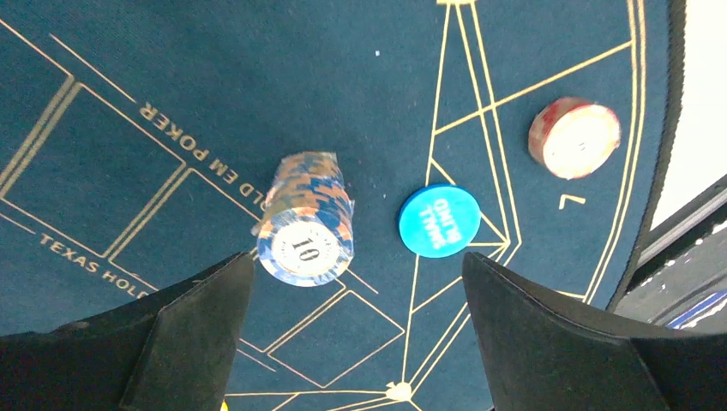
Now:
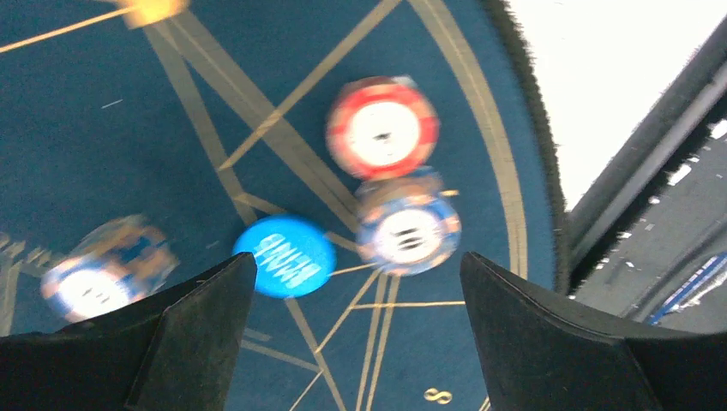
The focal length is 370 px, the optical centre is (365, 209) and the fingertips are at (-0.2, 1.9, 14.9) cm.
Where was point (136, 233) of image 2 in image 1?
[330, 168]
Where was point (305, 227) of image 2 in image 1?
[471, 200]
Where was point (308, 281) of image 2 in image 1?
[449, 246]
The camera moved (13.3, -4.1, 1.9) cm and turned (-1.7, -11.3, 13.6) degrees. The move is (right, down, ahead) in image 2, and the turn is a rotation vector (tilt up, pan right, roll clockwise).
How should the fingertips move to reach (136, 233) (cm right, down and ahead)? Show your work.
Same point in image 1: (330, 168)
Lens distortion: small
Corrected for the turn = (330, 168) rotated by (1.7, 11.3, -13.6) degrees = (393, 158)
Shift in x = 393 − 136 = 257 px
Pixels from centre = 393 − 365 = 28 px
Depth = (focal length × move right − pixels from centre × move ahead) / shift = (370 × 13.3 − 28 × 1.9) / 257 = (4921 − 53.2) / 257 = 4867.8 / 257 = 18.9 cm
Right of the camera = (x − centre x) × depth / focal length = (136 − 365) × 18.9 / 370 = -11.7 cm
Down from the camera = (y − centre y) × depth / focal length = (233 − 209) × 18.9 / 370 = 1.2 cm
From the fingertips = (right, down, depth) − fingertips = (-11.7, 1.2, 18.9) − (-0.2, 1.9, 14.9) = (-11.5, -0.7, 4.0) cm
Between the fingers? no
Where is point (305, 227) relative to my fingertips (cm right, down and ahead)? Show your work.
Same point in image 1: (471, 200)
Lens distortion: small
Corrected for the turn = (471, 200) rotated by (1.7, 11.3, -13.6) degrees = (548, 152)
Shift in x = 548 − 305 = 243 px
Pixels from centre = 548 − 365 = 183 px
Depth = (focal length × move right − pixels from centre × move ahead) / shift = (370 × 13.3 − 183 × 1.9) / 243 = (4921 − 347.7) / 243 = 4573.3 / 243 = 18.8 cm
Right of the camera = (x − centre x) × depth / focal length = (305 − 365) × 18.8 / 370 = -3.0 cm
Down from the camera = (y − centre y) × depth / focal length = (227 − 209) × 18.8 / 370 = 0.9 cm
From the fingertips = (right, down, depth) − fingertips = (-3.0, 0.9, 18.8) − (-0.2, 1.9, 14.9) = (-2.8, -1.0, 3.9) cm
Between the fingers? no
